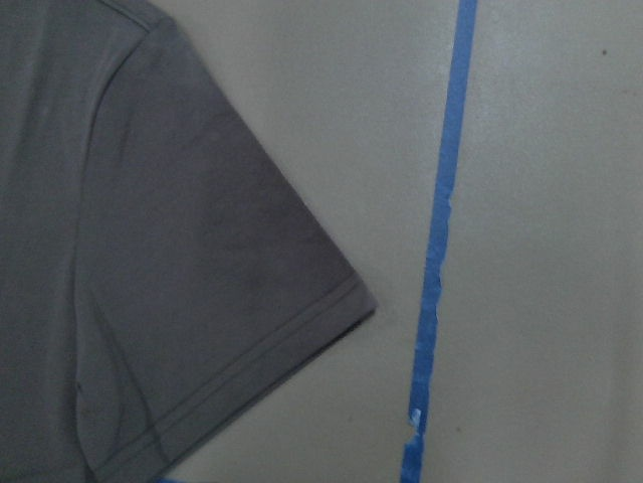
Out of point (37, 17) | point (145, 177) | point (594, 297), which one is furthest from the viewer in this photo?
point (37, 17)

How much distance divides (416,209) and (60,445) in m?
0.24

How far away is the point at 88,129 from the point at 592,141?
0.29 metres

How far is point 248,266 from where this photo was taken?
0.27m

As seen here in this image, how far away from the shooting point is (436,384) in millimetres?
242

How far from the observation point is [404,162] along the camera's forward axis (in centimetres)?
26.2

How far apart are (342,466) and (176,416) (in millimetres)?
95

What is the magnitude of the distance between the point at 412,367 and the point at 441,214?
0.08m

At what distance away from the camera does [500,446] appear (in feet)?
0.77

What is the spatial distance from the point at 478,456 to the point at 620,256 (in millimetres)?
126

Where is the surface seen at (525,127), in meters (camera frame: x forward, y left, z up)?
(0.256, -0.112, 0.062)

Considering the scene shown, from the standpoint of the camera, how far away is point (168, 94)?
0.945ft

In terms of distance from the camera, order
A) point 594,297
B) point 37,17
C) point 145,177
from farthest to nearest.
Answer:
1. point 37,17
2. point 145,177
3. point 594,297

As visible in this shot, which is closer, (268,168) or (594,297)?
(594,297)

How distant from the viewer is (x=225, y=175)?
0.903ft

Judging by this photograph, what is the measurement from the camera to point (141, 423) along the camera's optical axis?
10.21 inches

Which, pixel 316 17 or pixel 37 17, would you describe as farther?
pixel 37 17

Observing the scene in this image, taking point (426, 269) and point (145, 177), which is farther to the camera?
point (145, 177)

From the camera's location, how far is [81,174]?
0.943 feet

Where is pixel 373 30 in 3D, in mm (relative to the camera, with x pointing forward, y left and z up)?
(276, -30, 124)

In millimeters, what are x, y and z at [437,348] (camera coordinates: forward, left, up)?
(245, -60, -57)

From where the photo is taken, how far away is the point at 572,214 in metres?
0.24

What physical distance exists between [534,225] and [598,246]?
3.3cm
